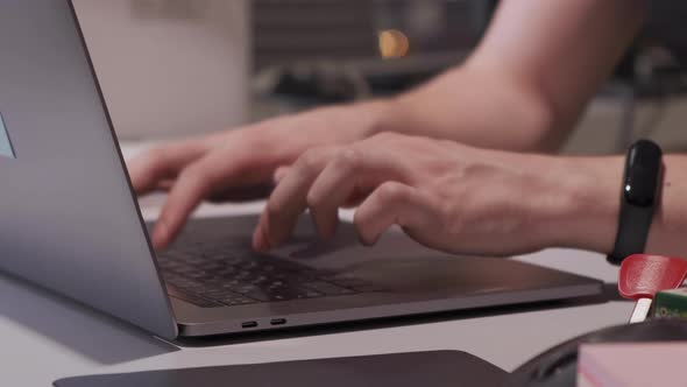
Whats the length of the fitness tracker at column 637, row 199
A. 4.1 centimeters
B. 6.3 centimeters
B
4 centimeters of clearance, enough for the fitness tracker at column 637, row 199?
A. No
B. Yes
B
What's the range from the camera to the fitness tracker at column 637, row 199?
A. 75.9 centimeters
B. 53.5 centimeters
A
